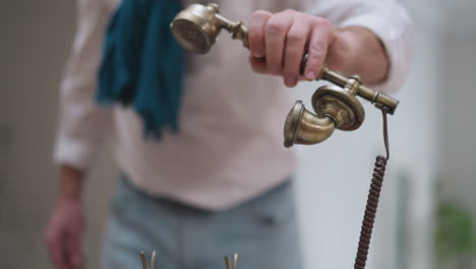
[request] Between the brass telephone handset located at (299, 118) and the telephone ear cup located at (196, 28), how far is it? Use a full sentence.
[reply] In the real scene, the telephone ear cup located at (196, 28) and the brass telephone handset located at (299, 118) are separated by 16.0 centimetres, point to point.
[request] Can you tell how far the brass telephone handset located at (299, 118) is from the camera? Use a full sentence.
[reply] In this image, the depth of the brass telephone handset located at (299, 118) is roughly 61.1 centimetres.
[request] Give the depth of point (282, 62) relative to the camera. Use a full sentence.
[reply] Point (282, 62) appears at a camera distance of 66.5 centimetres.
